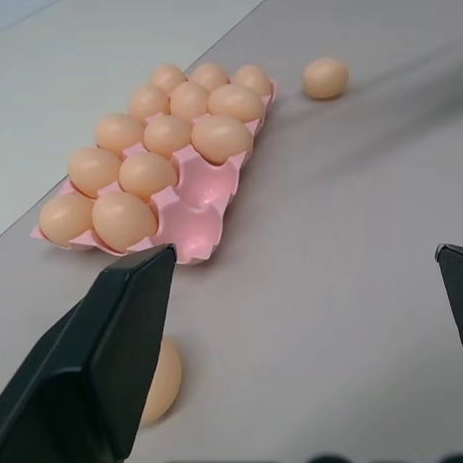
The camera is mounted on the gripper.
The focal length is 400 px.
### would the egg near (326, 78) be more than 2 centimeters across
yep

